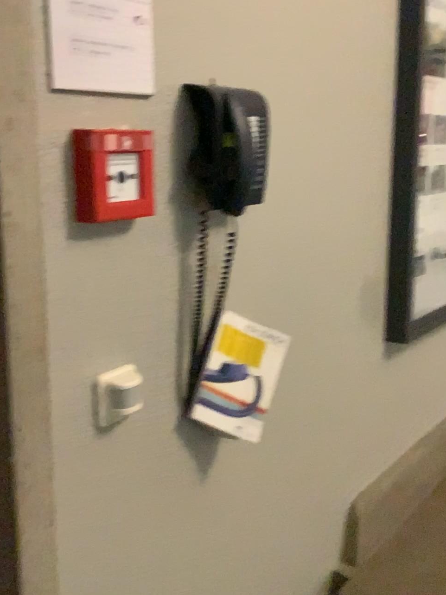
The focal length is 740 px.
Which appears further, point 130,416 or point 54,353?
point 130,416

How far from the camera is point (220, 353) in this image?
1.35m

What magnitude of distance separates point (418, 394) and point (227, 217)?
3.98ft

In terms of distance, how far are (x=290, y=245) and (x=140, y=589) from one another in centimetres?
72

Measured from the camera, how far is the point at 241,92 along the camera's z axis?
4.07 ft

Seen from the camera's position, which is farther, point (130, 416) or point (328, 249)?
point (328, 249)

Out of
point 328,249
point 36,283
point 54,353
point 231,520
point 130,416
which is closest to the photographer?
point 36,283

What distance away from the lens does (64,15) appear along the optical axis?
1001mm

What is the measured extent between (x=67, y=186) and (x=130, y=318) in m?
0.24

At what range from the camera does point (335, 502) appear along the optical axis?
189cm

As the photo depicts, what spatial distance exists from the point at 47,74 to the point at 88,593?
0.78 meters

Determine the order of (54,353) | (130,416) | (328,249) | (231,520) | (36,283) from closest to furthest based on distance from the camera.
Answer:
1. (36,283)
2. (54,353)
3. (130,416)
4. (231,520)
5. (328,249)

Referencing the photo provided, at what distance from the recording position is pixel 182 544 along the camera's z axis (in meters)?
1.37

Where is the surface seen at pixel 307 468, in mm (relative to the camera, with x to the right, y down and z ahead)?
(195, 392, 1734)

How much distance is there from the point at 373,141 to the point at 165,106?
804mm

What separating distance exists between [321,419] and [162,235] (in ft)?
2.45

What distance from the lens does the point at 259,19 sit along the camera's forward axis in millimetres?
1366

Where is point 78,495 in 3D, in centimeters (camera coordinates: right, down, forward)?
(-22, 30, 113)

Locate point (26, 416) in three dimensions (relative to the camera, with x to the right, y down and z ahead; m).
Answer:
(-0.26, 0.16, 0.99)

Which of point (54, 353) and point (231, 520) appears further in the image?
point (231, 520)

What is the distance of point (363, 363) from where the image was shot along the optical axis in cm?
193

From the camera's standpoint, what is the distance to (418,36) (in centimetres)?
194

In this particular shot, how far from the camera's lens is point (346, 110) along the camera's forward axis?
169 cm
